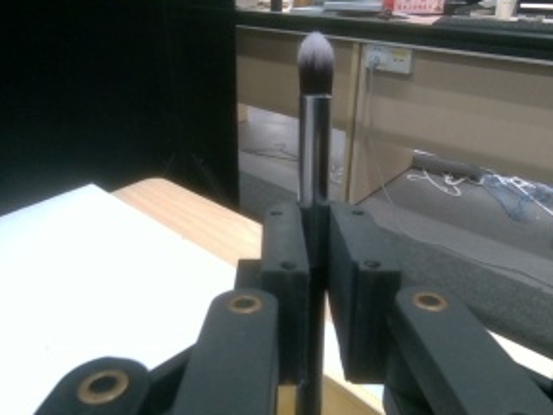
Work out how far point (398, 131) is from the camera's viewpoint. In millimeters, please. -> 1576 millimeters from the camera.
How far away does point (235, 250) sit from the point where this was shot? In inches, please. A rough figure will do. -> Maybe 17 inches.
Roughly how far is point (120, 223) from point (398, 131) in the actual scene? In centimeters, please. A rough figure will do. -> Estimated: 132 centimeters.
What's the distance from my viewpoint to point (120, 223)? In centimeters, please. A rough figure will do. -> I'd say 46 centimeters.
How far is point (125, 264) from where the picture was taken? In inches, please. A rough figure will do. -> Around 16 inches.
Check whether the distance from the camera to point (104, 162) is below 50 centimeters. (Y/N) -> N
